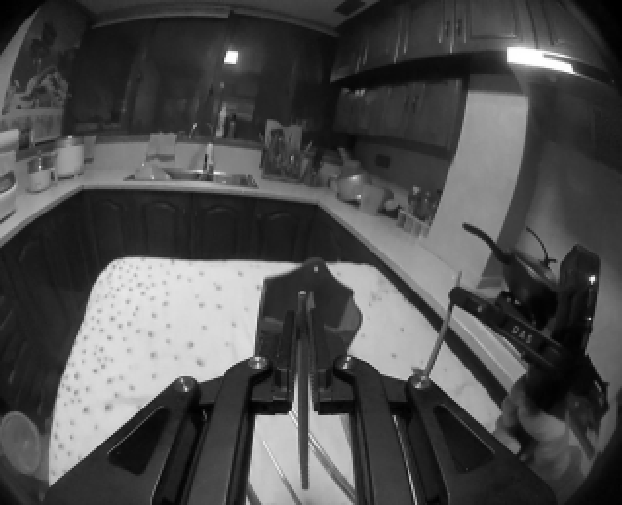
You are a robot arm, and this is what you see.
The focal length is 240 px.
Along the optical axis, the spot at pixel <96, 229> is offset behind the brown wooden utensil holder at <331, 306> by 64.1cm.
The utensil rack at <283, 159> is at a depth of 155.6cm.
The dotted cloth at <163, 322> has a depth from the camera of 38.7cm.
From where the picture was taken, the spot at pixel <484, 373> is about 38.9cm away.
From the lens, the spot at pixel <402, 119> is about 104.0cm away.
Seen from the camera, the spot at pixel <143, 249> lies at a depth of 118.3cm.
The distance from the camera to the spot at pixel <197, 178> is 140.1cm.
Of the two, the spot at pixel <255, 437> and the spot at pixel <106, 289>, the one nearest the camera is the spot at pixel <255, 437>.
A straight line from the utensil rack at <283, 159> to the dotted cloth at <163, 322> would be 141.5cm long.
